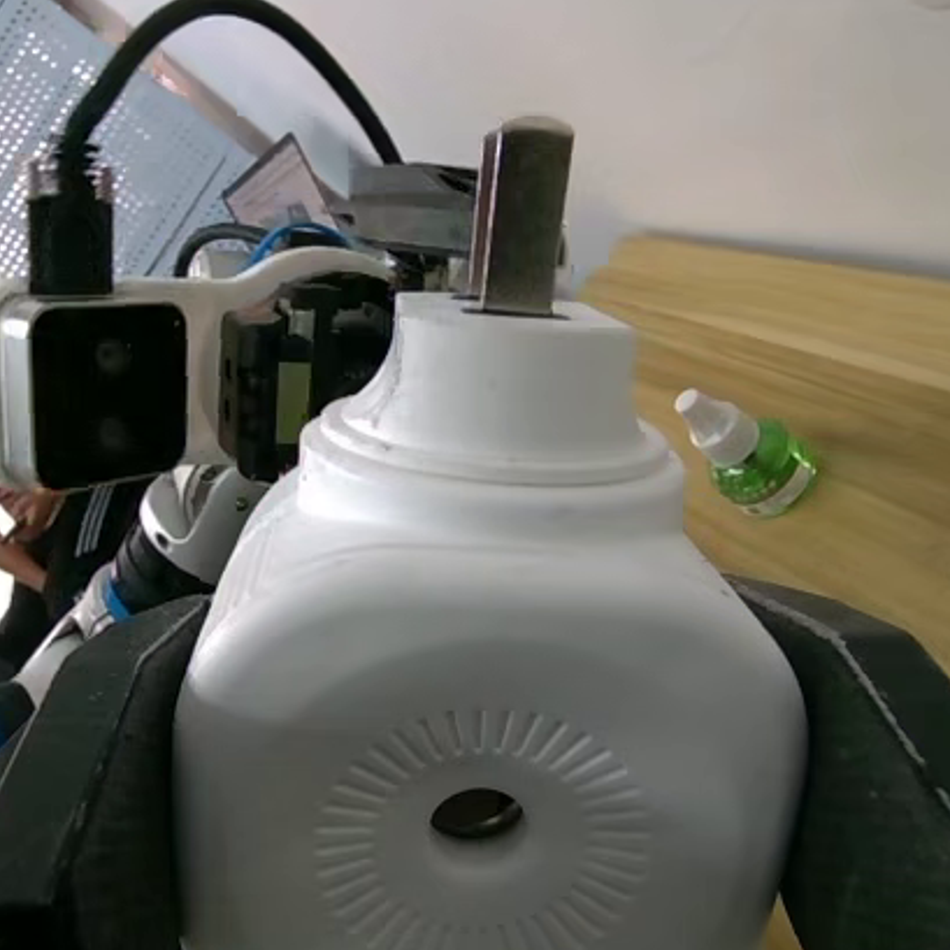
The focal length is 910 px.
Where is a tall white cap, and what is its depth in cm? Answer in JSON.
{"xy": [723, 430], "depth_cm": 42.2}
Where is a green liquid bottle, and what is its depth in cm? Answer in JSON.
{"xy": [765, 468], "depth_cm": 42.6}
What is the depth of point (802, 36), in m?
0.352
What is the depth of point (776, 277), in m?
0.522
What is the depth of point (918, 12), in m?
0.300
